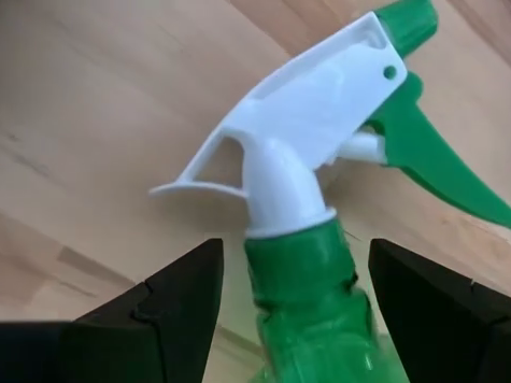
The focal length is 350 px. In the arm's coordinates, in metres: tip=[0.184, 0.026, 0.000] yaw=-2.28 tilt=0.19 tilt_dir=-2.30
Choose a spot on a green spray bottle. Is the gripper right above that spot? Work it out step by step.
Green spray bottle: pixel (313, 289)
Spot straight below the gripper: (299, 257)
Gap right in the image ~ -0.002 m
Gap up in the image ~ 0.002 m
Image right, in the arm's axes = (cos(yaw), sin(yaw)) = (cos(-2.28), sin(-2.28)) = (-0.651, -0.759)
Image up, in the arm's axes = (-sin(yaw), cos(yaw)) = (0.759, -0.651)
Move = gap right * image right + gap up * image up = -0.002 * (-0.651, -0.759) + 0.002 * (0.759, -0.651) = (0.003, 0.000) m
Target = tip + move = (0.184, 0.026) + (0.003, 0.000) = (0.187, 0.026) m
Distance to move = sqrt(0.003**2 + 0.000**2) = 0.003 m
Lined up (within 0.02 m)? 0.003 < 0.02, so yes
